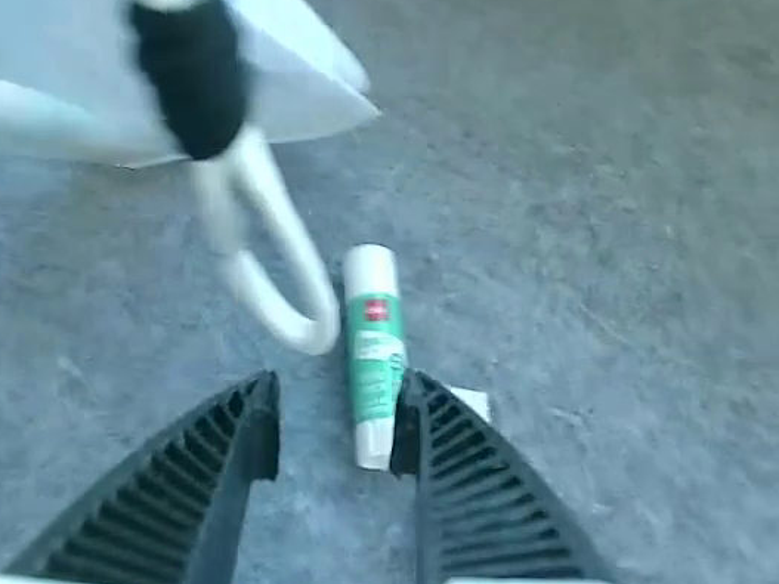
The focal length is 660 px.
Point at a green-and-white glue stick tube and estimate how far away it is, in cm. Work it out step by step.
Location: (371, 345)
Edges: (371, 244), (382, 471)
Size in pixels = sqrt((382 - 371)**2 + (471 - 244)**2) = 227 px
Real size ~ 8.4 cm
Depth = focal length * real size / size in pixels = 660 * 8.4 / 227 = 24.4 cm
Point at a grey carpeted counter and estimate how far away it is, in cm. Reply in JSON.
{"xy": [605, 203], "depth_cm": 28.1}
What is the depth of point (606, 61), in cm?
32.5
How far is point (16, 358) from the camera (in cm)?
25.3
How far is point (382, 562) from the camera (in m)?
0.212
